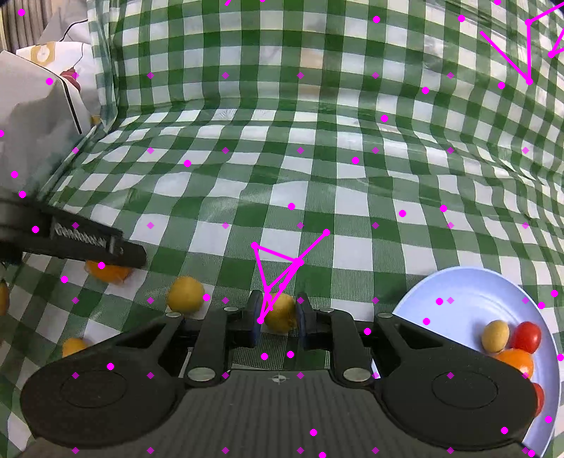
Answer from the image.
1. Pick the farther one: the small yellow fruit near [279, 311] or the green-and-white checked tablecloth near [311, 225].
The green-and-white checked tablecloth.
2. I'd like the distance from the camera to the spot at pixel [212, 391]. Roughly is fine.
50 mm.
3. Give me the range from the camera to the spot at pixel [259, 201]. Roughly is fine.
243 mm.
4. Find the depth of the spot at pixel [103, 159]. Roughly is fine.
289 mm.
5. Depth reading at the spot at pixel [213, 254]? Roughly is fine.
212 mm.
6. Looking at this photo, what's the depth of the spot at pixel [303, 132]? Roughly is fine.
318 mm.
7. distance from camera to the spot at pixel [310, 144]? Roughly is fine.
306 mm.
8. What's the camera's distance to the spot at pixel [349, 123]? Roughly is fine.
335 mm.
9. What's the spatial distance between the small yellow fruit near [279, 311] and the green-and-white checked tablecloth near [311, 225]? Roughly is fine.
110 mm.
